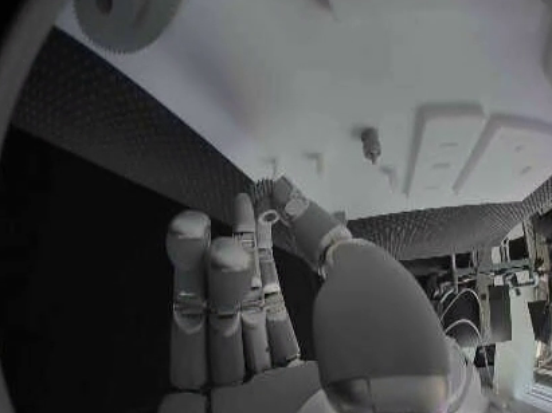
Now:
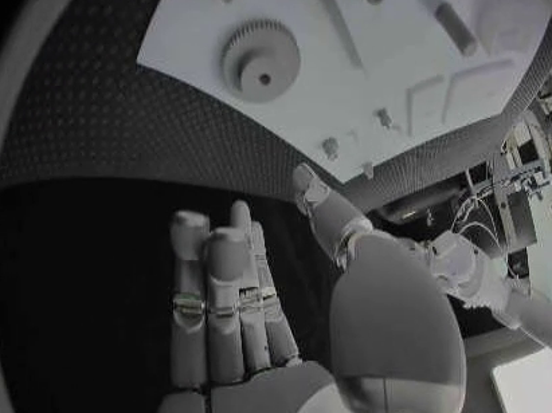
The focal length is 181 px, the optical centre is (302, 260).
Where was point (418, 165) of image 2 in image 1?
[404, 234]
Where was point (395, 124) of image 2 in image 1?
[386, 163]
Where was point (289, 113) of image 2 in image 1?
[195, 84]
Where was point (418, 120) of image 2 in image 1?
[423, 170]
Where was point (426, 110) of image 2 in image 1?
[439, 158]
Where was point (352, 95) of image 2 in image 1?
[313, 76]
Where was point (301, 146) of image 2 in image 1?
[229, 153]
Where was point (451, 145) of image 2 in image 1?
[451, 223]
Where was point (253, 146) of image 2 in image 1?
[157, 134]
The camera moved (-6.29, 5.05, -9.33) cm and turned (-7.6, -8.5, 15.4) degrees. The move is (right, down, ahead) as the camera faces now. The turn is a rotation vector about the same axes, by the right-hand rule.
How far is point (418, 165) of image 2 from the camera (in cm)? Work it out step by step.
Match in image 1: (404, 234)
Lens distortion: too large to triangulate
Depth by eye ≈ 40.2 cm
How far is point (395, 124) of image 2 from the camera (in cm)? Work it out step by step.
Match in image 1: (386, 163)
Lens distortion: too large to triangulate
Depth by eye ≈ 22.4 cm
